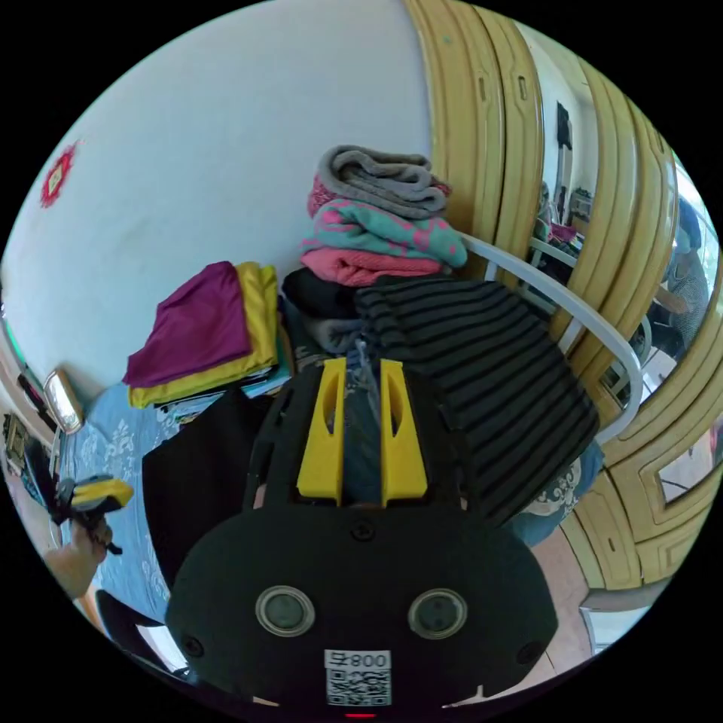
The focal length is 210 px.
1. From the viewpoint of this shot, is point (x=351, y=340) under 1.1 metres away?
yes
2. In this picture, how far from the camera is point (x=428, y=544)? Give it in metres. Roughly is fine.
0.04 metres
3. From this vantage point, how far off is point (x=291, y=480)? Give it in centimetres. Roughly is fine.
6 centimetres
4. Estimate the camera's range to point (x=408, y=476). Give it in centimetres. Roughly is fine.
6 centimetres
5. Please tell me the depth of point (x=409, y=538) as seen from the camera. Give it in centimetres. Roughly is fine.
4 centimetres
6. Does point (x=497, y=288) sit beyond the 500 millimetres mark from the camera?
no
